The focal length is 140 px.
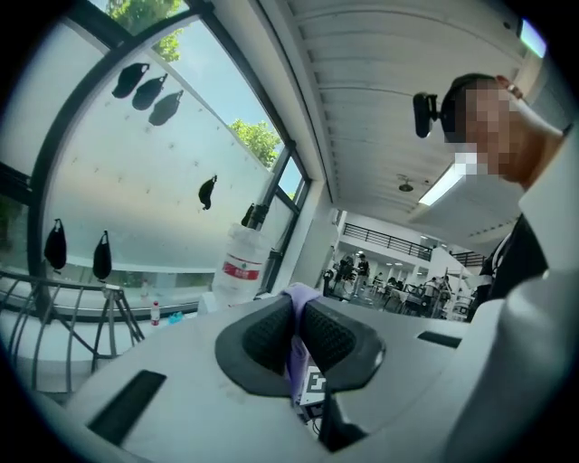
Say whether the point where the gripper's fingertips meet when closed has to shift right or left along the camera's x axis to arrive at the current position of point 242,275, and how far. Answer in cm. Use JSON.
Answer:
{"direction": "left", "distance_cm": 25.6}

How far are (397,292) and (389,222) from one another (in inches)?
91.90

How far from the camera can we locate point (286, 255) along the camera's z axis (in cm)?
227.2

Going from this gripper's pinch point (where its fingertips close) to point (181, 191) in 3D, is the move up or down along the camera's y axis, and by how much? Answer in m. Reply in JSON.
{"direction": "up", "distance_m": 0.323}

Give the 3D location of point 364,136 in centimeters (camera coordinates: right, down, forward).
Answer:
(90.2, -118.6, 140.5)

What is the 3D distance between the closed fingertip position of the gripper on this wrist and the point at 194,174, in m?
1.100

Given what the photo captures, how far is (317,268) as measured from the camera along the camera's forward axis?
6.713 ft

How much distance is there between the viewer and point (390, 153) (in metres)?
1.443

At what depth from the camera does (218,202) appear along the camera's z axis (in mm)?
1075

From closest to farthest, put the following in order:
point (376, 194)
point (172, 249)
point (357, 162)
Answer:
point (172, 249) < point (357, 162) < point (376, 194)

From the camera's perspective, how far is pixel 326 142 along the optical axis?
5.290 ft

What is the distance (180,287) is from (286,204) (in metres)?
1.614

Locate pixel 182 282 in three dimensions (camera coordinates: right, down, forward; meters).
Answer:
(-0.941, 0.450, 0.943)

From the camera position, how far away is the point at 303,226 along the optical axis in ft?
7.513

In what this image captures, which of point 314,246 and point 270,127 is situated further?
point 314,246

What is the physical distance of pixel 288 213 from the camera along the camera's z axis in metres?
2.124

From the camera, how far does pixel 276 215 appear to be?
6.061 ft

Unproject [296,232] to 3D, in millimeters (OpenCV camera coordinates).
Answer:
(67, 46, 2311)

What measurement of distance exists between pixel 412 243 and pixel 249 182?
767.2cm

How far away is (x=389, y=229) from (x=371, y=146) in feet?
19.936

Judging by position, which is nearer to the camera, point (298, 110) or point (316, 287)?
point (298, 110)

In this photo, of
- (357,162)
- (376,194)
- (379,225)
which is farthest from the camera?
(379,225)

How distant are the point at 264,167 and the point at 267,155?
5.80 inches

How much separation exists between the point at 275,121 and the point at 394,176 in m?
1.925

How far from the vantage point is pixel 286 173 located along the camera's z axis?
186.3 cm

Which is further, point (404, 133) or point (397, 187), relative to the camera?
point (397, 187)

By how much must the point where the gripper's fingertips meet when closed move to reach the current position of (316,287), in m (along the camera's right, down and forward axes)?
(0.367, 0.846, 1.934)
